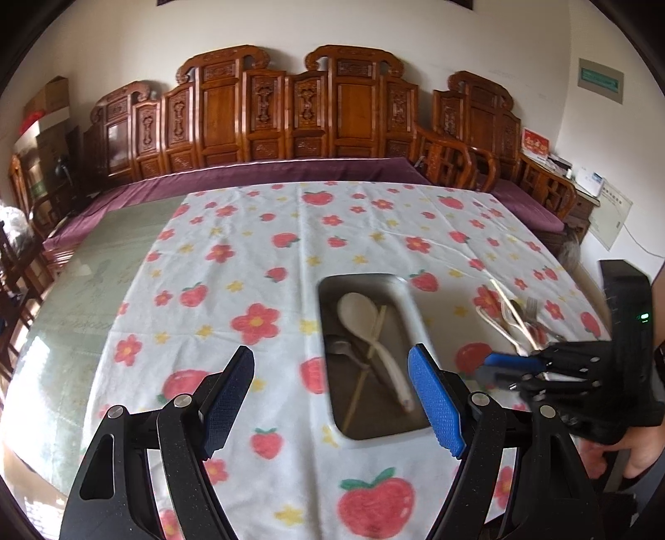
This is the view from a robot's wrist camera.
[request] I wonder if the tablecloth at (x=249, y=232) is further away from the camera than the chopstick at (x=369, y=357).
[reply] yes
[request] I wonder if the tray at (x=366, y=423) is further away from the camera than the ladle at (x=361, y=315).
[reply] no
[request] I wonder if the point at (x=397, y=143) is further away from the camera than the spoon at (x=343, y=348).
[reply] yes
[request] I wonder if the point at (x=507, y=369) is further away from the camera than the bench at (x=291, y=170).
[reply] no
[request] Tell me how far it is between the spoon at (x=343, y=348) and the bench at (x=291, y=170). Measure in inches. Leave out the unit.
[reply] 37.4
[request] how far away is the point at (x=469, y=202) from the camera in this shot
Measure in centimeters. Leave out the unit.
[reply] 68.5
